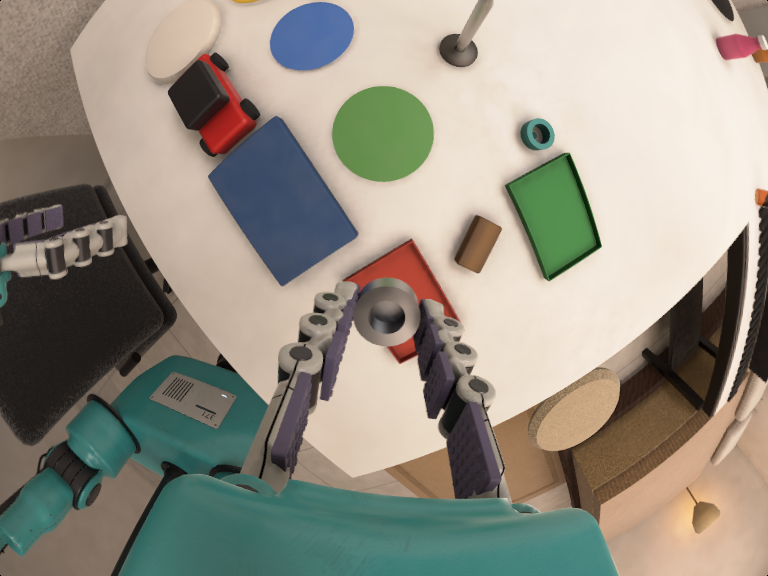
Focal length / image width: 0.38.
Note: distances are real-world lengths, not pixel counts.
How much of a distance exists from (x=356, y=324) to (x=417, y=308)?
0.111 feet

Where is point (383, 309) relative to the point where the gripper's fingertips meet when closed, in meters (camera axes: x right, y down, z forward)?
(-0.002, -0.006, 0.018)

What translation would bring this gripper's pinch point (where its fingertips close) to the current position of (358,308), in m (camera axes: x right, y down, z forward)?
(-0.015, -0.008, 0.003)

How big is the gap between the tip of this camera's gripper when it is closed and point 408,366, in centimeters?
29.2

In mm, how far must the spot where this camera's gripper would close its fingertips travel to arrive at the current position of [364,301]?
17

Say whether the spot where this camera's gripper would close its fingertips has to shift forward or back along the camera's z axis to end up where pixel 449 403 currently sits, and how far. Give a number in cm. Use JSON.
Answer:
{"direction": "back", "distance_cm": 5.0}

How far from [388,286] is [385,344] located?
35mm

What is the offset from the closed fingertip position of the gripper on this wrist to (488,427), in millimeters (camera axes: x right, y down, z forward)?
(30, 23, -72)

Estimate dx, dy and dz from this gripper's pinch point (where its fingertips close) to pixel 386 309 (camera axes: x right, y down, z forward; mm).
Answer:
(0, -6, 18)

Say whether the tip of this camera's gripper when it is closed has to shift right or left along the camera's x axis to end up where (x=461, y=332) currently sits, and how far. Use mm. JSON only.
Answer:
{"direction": "right", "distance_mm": 36}

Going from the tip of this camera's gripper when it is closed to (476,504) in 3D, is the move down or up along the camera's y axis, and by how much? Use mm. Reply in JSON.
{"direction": "down", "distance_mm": 22}

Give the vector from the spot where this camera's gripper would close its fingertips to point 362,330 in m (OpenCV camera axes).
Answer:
(-0.013, 0.004, 0.008)

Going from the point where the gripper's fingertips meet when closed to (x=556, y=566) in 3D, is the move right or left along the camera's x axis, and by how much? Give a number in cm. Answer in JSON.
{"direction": "right", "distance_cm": 2.6}

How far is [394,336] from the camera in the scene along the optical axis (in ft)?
0.515

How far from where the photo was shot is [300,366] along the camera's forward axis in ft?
0.276

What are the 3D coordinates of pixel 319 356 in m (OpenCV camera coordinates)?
(-0.021, 0.022, 0.091)

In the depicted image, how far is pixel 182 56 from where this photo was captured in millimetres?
240

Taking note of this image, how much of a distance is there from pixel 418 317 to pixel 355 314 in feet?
0.110

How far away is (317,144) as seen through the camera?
31.2 centimetres

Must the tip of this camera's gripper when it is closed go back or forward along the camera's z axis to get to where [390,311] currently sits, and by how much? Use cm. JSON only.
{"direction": "forward", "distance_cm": 1.9}
